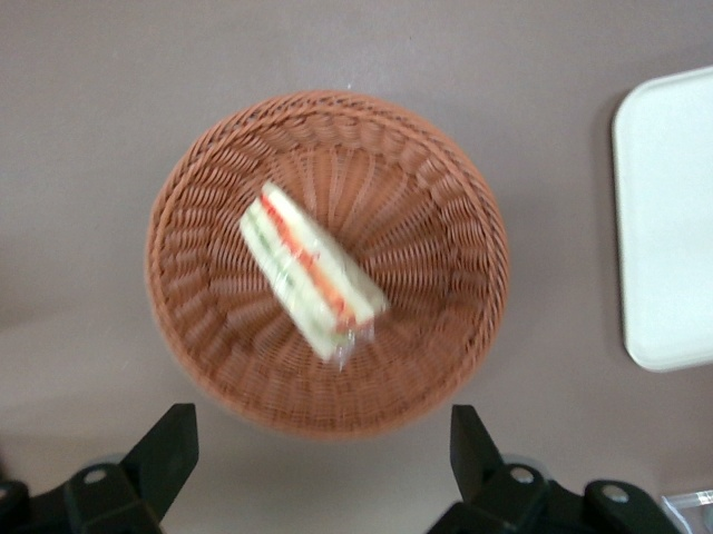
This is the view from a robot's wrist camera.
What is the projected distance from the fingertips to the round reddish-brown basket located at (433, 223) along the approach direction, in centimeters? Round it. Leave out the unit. 23
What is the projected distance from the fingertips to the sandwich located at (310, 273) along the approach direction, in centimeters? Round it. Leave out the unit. 14
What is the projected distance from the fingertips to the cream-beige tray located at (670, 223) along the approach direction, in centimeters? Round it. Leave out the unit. 24
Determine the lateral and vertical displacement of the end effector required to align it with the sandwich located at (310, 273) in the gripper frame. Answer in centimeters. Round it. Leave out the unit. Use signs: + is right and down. (-2, -3)
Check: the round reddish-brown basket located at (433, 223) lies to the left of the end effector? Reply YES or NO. NO
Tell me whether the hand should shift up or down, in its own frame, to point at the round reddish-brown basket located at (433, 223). up
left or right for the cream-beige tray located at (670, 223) right
